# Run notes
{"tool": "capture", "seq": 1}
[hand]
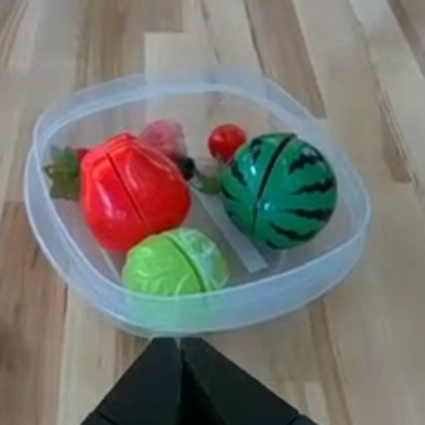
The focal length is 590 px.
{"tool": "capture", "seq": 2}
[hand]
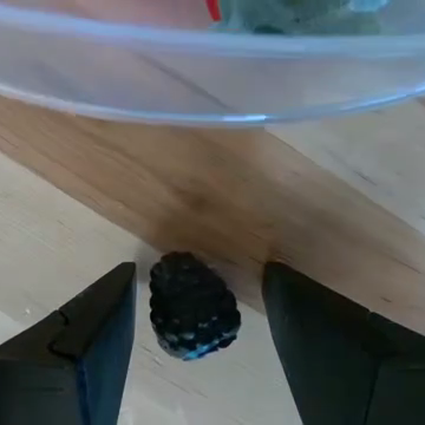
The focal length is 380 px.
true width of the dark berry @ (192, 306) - 2.1 cm
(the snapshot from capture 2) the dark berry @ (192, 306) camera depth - 9.1 cm
